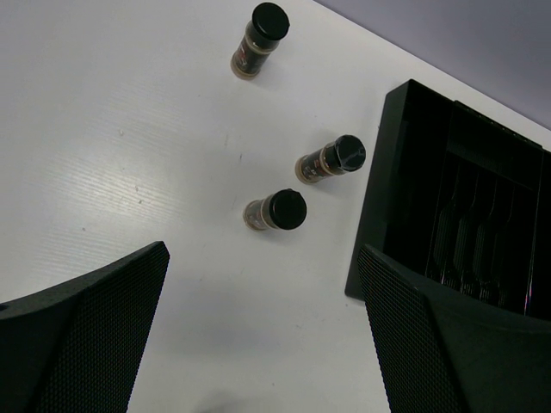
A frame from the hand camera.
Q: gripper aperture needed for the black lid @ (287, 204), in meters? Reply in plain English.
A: Width-wise, the black lid @ (287, 204) comes in at 0.037 m.
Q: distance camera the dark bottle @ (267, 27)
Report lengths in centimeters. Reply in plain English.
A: The range from the camera to the dark bottle @ (267, 27) is 34.0 cm.
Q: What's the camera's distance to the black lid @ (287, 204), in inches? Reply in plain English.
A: The depth of the black lid @ (287, 204) is 13.1 in.
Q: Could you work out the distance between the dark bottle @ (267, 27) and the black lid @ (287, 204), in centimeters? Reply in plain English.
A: distance from the dark bottle @ (267, 27) to the black lid @ (287, 204) is roughly 18.1 cm
